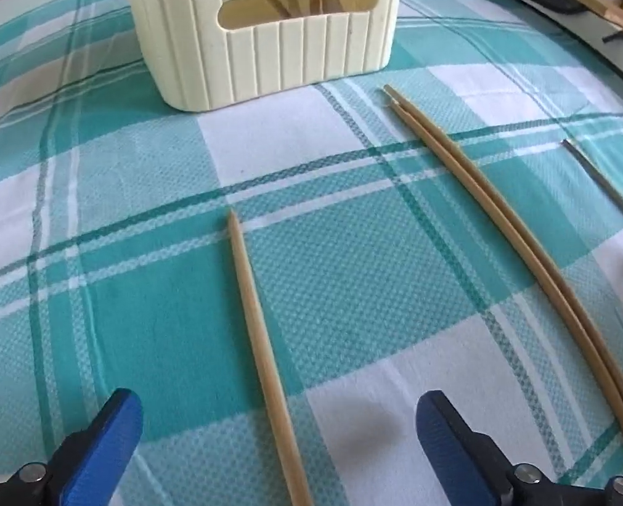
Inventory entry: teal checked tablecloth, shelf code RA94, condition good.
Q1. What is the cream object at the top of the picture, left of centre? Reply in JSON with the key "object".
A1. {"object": "ribbed container with an opening in its side"}

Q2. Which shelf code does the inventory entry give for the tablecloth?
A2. The tablecloth's shelf code is RA94.

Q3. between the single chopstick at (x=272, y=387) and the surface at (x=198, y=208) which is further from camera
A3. surface at (x=198, y=208)

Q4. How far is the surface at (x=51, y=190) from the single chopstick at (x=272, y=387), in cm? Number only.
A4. 15.9

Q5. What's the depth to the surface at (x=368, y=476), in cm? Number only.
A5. 10.8

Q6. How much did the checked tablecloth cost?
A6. Can't tell from the photo.

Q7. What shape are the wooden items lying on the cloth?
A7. Long, thin and tapered

